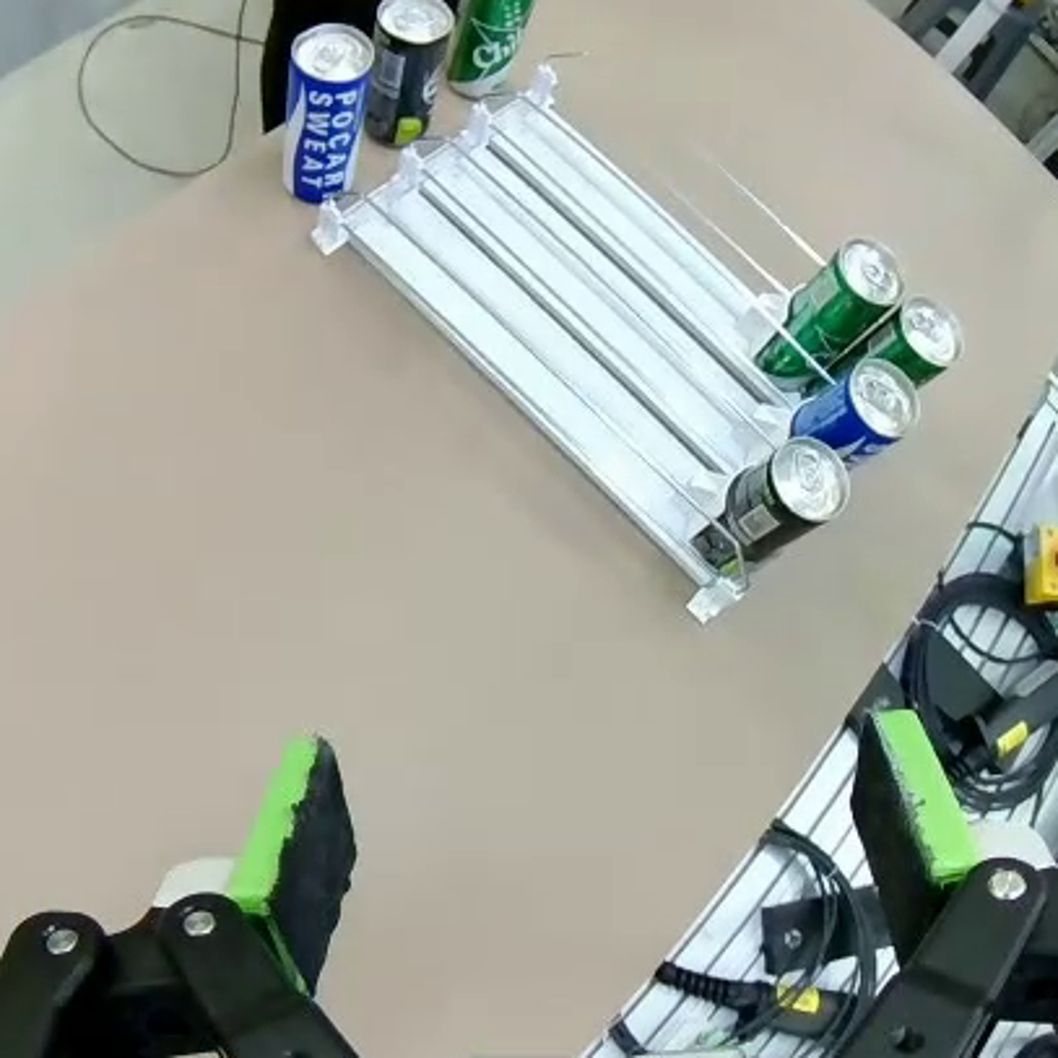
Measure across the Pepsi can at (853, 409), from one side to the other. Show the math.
Physical span ≈ 4.9 cm
Edges: (834, 385), (884, 449)
Apparent span = √((884 - 834)² + (449 - 385)²) = 81 px
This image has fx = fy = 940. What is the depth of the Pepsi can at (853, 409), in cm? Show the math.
Distance = focal length × physical span / apparent span = 940 × 4.9 / 81 = 56.9 cm
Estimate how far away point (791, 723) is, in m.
0.623
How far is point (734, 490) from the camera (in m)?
0.577
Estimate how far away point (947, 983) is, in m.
0.086
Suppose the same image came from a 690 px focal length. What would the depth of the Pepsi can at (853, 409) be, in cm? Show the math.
Distance = focal length × physical span / apparent span = 690 × 4.9 / 81 = 41.7 cm
